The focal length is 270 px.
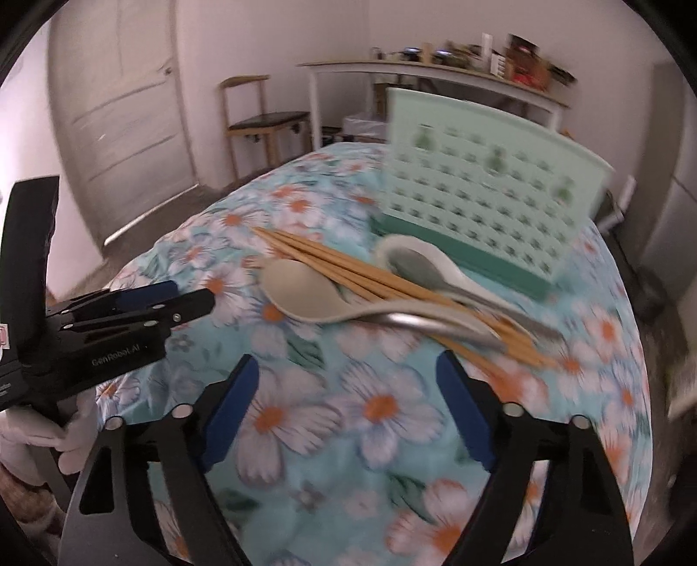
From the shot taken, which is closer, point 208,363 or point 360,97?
point 208,363

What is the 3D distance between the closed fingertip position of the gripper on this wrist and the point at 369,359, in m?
0.038

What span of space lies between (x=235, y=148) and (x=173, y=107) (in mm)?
550

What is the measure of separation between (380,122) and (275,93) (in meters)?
0.864

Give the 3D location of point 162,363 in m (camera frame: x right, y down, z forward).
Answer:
(-0.129, 0.053, 0.152)

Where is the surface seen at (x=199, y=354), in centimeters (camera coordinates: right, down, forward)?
(-10.0, 4.5, 16.0)

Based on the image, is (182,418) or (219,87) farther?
(219,87)

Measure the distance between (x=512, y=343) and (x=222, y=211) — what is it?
0.307 metres

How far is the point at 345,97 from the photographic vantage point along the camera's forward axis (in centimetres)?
193.1

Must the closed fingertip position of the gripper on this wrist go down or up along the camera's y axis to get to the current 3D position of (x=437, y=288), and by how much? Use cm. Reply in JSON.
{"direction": "up", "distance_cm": 3.6}

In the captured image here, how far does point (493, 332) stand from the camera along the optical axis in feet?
0.521

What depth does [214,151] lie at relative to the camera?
4.447ft

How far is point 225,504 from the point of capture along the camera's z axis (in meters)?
0.096

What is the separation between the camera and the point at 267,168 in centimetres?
171.2

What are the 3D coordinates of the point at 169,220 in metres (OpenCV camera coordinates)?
(-1.025, -0.390, 1.285)

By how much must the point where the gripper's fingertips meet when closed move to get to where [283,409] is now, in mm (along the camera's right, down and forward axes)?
(-36, 32, 9)

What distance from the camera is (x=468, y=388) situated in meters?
0.079

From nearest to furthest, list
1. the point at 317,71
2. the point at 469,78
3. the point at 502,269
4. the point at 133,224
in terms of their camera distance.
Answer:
the point at 502,269, the point at 469,78, the point at 317,71, the point at 133,224

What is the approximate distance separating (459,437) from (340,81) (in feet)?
8.157

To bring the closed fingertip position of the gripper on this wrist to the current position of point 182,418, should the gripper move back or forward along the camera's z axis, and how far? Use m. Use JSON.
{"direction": "back", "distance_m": 0.066}

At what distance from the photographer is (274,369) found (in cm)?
15.6

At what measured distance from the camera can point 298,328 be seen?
0.180 meters

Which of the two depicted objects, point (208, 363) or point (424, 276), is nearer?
point (208, 363)

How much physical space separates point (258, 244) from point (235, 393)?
0.594 ft

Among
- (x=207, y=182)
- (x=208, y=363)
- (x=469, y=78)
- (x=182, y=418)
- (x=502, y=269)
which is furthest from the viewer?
(x=207, y=182)

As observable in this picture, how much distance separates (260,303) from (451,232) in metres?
0.171

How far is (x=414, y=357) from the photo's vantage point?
16.5 centimetres
